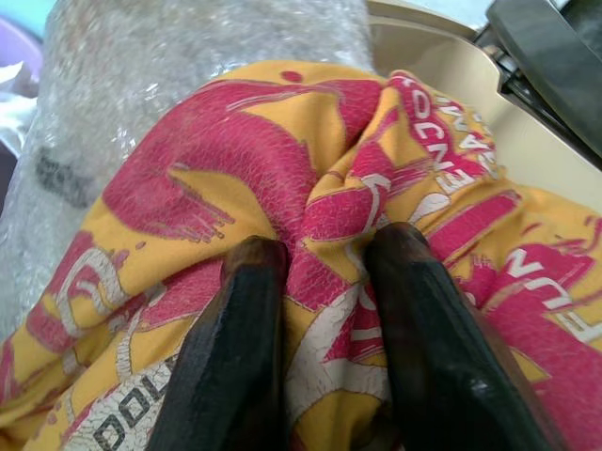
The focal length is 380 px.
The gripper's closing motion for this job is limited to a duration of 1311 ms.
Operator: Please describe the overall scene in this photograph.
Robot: Two dark gripper fingers are positioned over a crumpled yellow fabric printed with red shapes and pale lettering. Behind the fabric are a grey, mottled, shiny surface and a beige object. A dark object is visible in the upper right corner.
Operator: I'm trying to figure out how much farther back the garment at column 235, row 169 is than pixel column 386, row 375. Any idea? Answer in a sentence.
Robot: Subtracting the depth of pixel column 386, row 375 from that of the garment at column 235, row 169 gives 24 millimeters.
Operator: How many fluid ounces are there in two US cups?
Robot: 16 US fluid ounces
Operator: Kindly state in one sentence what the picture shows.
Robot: The picture shows a close view of two dark gripper fingers at a bunched piece of yellow and red printed fabric.
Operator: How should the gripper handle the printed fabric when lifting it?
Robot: Pinch a raised fold and lift slowly.
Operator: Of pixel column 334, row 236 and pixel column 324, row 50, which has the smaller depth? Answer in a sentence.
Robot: Between pixel column 334, row 236 and pixel column 324, row 50, the lens is nearest to pixel column 334, row 236.
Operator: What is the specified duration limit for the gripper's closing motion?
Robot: 1311 ms
